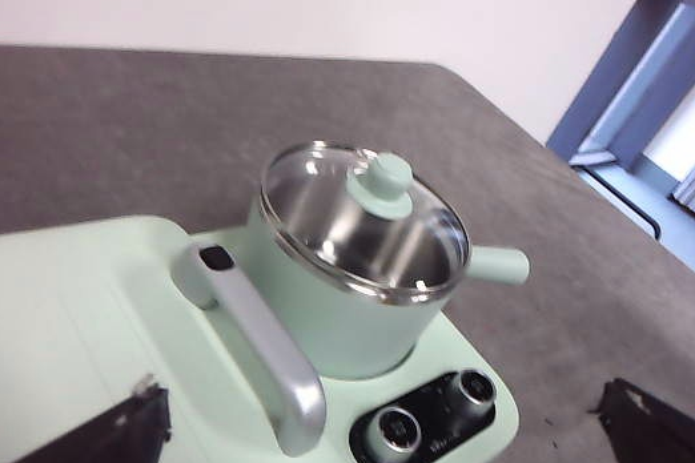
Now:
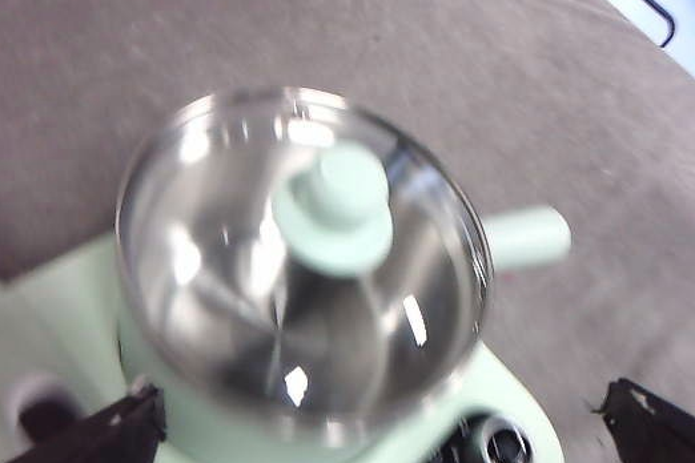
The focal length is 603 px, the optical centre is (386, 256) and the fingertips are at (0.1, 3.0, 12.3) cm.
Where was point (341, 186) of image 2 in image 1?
[389, 168]
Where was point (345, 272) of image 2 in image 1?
[385, 216]
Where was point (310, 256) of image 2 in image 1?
[366, 207]
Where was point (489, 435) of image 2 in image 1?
[464, 376]
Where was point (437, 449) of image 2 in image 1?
[427, 382]
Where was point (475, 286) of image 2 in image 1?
[459, 255]
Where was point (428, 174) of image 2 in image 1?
[436, 201]
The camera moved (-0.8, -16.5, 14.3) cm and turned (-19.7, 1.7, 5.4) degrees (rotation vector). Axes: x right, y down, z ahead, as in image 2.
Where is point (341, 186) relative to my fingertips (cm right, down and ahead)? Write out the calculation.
Same point in image 1: (389, 168)
Lens distortion: small
Corrected for the turn = (389, 168) rotated by (19.7, -1.7, -5.4) degrees = (350, -63)
Disparity in y = -63 - 186 = -249 px
Pixels from centre = -63 - 256 = -319 px
Depth = (focal length * move down - pixels from centre * move ahead) / disparity = (603 * (-16.5) - (-319) * 14.3) / (-249) = (-9949.5 - (-4561.7)) / (-249) = -5387.8 / (-249) = 21.6 cm
Right of the camera = (x - centre x) * depth / focal length = (341 - 386) * 21.6 / 603 = -1.6 cm
Down from the camera = (y - centre y) * depth / focal length = (186 - 256) * 21.6 / 603 = -2.5 cm
From the fingertips = (right, down, depth) - fingertips = (-1.6, -2.5, 21.6) - (0.1, 3.0, 12.3) = (-1.7, -5.5, 9.3) cm
Between the fingers? no
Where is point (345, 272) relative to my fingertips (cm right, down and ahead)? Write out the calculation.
Same point in image 1: (385, 216)
Lens distortion: small
Corrected for the turn = (385, 216) rotated by (19.7, -1.7, -5.4) degrees = (352, -5)
Disparity in y = -5 - 272 = -277 px
Pixels from centre = -5 - 256 = -261 px
Depth = (focal length * move down - pixels from centre * move ahead) / disparity = (603 * (-16.5) - (-261) * 14.3) / (-277) = (-9949.5 - (-3732.3)) / (-277) = -6217.2 / (-277) = 22.4 cm
Right of the camera = (x - centre x) * depth / focal length = (345 - 386) * 22.4 / 603 = -1.5 cm
Down from the camera = (y - centre y) * depth / focal length = (272 - 256) * 22.4 / 603 = 0.6 cm
From the fingertips = (right, down, depth) - fingertips = (-1.5, 0.6, 22.4) - (0.1, 3.0, 12.3) = (-1.6, -2.4, 10.1) cm
Between the fingers? no
